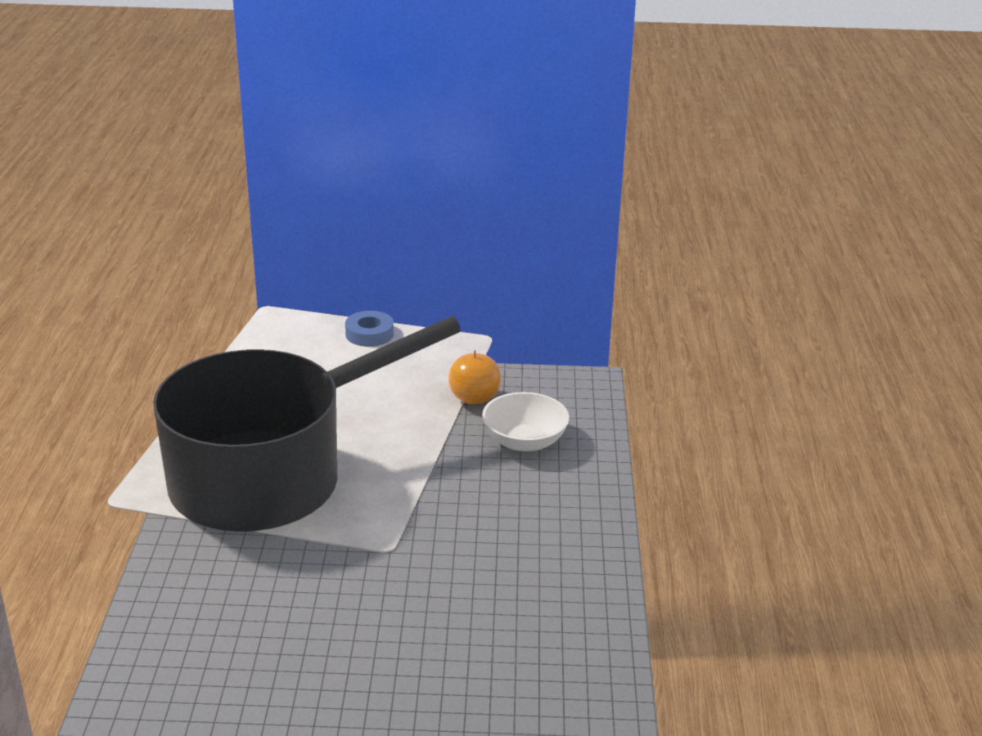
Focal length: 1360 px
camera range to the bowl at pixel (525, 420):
5.5 ft
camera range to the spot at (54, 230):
13.3 ft
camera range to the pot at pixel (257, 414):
5.3 ft
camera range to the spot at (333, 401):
4.9 ft
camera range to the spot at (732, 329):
11.9 ft
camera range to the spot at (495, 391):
5.5 ft
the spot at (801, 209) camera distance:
14.1 ft
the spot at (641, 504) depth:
9.7 ft
